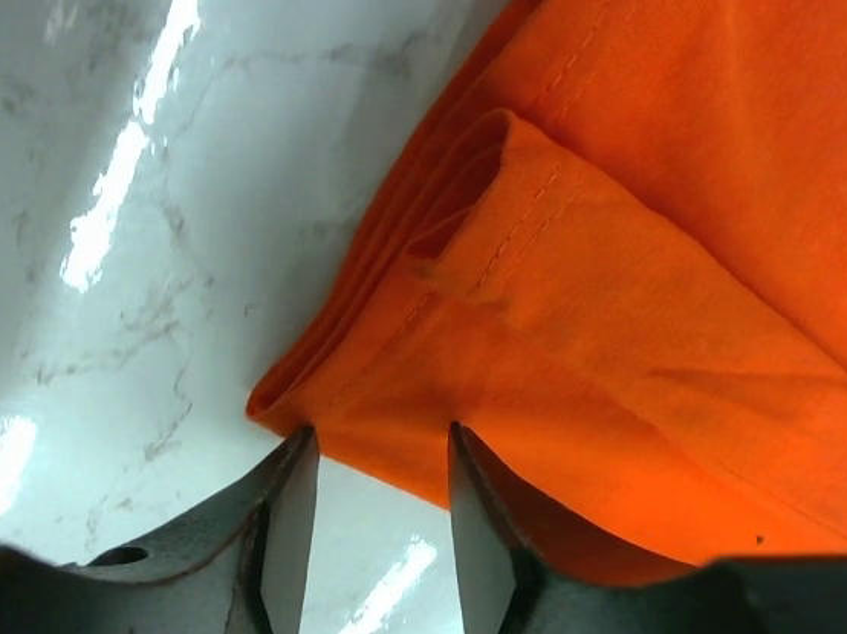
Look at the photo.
Camera-to-cloth at (603, 271) range? Roughly 127mm from the viewpoint.
Where's the cloth at (603, 271) relative to the claw, left or right? right
